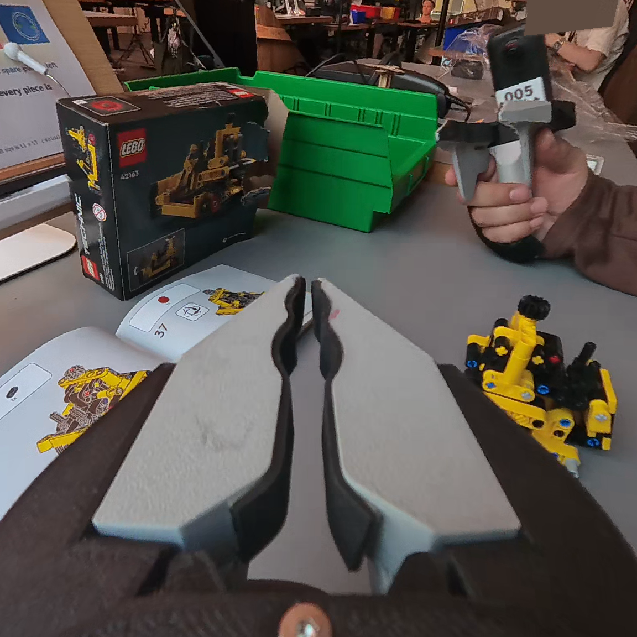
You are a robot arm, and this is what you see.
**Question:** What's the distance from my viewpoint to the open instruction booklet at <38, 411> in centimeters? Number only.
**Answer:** 20.4

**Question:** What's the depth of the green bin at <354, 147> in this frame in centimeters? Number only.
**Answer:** 38.9

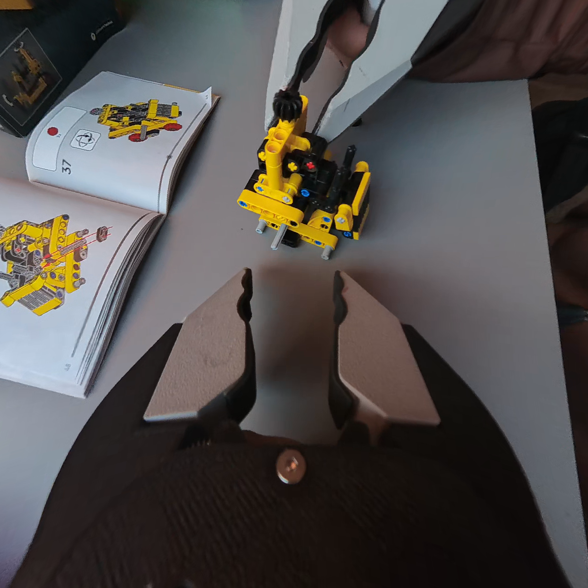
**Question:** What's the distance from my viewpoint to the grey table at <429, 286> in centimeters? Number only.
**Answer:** 16.5

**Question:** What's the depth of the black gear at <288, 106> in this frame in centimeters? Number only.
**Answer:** 10.6

